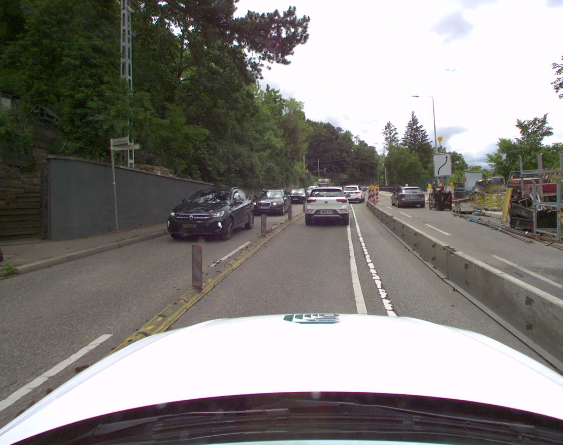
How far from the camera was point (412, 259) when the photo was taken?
23.0ft

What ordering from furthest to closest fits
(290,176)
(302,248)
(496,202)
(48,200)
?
(290,176) > (496,202) > (48,200) > (302,248)

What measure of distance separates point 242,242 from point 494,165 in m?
19.1

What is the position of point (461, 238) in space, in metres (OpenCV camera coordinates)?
(5.09, 0.45, 9.38)

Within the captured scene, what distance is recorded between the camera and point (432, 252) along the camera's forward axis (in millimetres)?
6422

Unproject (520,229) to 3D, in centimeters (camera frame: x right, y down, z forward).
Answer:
(797, 23, 1086)

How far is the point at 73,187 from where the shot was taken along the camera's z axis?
9697 millimetres

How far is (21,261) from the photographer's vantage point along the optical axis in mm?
6919

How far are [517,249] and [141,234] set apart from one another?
998 centimetres

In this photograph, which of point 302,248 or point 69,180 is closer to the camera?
point 302,248

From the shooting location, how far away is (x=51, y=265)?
7.03 m

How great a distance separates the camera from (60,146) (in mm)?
13483

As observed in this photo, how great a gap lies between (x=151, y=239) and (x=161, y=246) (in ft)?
4.16

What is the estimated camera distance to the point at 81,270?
22.1 feet

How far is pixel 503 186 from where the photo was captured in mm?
15919

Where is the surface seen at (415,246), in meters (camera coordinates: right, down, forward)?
(3.15, 0.54, 7.91)

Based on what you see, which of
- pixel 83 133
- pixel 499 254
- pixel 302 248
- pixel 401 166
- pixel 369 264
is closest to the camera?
pixel 369 264

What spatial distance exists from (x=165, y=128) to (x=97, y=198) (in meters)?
7.31

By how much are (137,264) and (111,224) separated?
4.39 meters

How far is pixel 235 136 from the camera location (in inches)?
1183

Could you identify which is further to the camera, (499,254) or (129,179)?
(129,179)

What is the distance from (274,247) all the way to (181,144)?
10521 mm

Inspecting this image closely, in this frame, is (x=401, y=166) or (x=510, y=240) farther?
(x=401, y=166)
